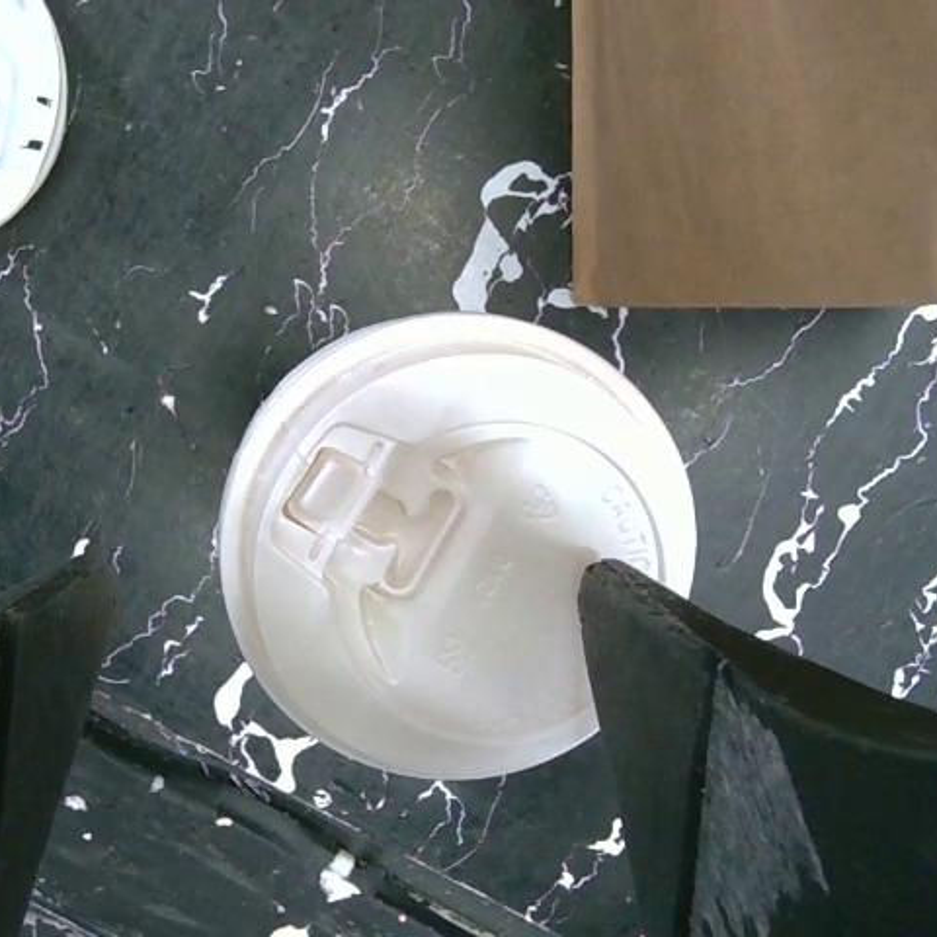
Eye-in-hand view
The white sip lid at pixel (459,467) is located 0.03 m from the end effector's fingertips.
The gripper's remaining advance to be level with the brown paper bag at pixel (846,151) is 0.03 m.
To grasp the brown paper bag at pixel (846,151), the jaws have to slide right.
